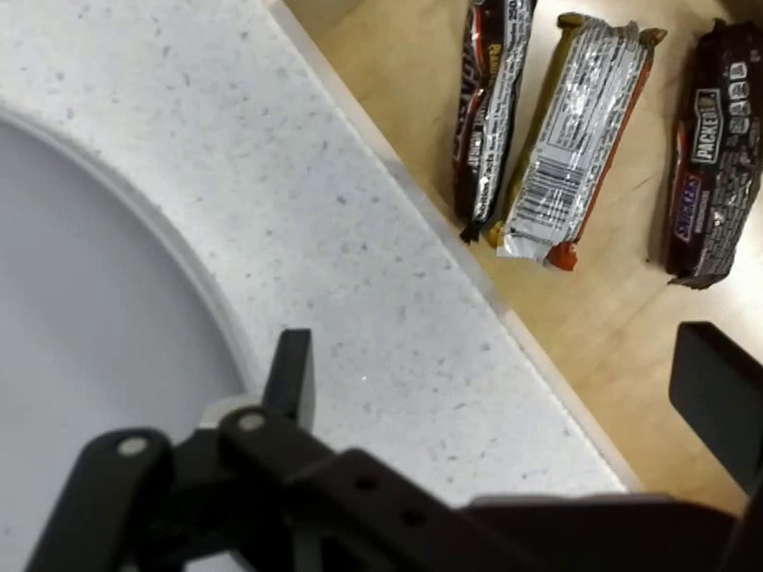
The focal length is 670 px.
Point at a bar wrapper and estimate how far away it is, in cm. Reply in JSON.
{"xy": [600, 70], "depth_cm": 29.7}
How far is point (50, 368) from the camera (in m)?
0.24
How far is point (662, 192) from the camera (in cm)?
33.9
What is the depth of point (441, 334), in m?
0.22
